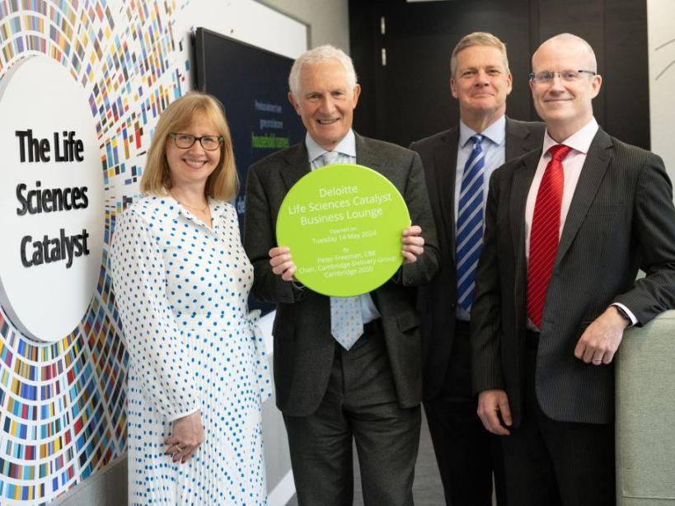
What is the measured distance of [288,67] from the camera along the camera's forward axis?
4.22 metres

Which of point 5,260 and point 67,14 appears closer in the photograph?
point 5,260

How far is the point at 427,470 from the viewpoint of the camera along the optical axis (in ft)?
14.1

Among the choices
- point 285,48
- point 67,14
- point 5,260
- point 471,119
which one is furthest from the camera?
point 285,48

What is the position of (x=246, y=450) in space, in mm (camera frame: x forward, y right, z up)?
(2280, -258, -557)

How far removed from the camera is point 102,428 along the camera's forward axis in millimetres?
2377

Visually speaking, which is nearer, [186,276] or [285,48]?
[186,276]

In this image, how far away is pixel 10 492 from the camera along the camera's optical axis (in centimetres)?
191

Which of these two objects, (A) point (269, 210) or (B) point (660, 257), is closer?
(B) point (660, 257)

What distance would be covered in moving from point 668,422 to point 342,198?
100 cm

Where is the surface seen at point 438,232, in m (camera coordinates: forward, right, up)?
(2.68, 0.33, 0.07)

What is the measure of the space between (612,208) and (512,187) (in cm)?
31

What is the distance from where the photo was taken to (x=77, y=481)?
87.8 inches

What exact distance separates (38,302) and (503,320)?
4.07 ft

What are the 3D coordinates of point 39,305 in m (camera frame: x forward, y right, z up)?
(2.00, -0.74, -0.13)

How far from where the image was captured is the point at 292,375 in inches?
92.7

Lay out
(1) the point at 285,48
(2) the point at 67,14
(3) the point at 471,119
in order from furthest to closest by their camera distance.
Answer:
(1) the point at 285,48 → (3) the point at 471,119 → (2) the point at 67,14

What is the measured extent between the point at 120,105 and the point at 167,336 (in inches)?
33.4

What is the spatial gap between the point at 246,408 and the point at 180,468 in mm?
248

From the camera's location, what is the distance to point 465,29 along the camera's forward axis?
5904 mm

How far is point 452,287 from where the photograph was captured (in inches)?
104

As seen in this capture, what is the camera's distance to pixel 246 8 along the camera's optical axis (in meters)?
3.75

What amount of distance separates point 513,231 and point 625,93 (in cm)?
401
